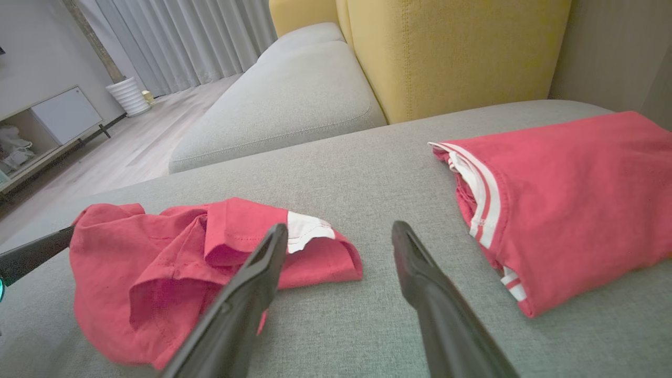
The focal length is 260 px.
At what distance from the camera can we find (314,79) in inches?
30.32

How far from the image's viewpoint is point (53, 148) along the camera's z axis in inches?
78.51

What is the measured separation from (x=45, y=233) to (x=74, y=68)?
339.5 centimetres

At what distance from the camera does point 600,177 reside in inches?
7.22

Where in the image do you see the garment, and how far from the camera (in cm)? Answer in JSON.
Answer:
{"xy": [172, 262], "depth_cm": 18.1}

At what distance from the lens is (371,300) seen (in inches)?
7.53

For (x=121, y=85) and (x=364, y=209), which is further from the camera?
(x=121, y=85)

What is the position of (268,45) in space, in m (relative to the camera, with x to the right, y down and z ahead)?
(-0.872, -2.110, 3.279)

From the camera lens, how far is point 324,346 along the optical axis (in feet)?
0.579

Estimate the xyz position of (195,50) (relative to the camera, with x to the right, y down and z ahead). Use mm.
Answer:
(-1832, -2070, 3294)

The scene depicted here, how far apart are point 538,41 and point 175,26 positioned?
4.096 meters

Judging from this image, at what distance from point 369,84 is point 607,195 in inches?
29.73

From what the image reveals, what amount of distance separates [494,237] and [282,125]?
21.03 inches

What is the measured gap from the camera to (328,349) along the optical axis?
17.4cm

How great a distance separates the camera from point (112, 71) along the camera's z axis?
275.9 centimetres

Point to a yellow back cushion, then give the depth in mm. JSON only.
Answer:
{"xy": [452, 48], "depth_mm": 441}

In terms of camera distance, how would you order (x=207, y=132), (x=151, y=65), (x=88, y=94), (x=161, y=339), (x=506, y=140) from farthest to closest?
1. (x=151, y=65)
2. (x=88, y=94)
3. (x=207, y=132)
4. (x=506, y=140)
5. (x=161, y=339)

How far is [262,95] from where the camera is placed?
0.750 metres

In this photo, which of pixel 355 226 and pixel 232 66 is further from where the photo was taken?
pixel 232 66
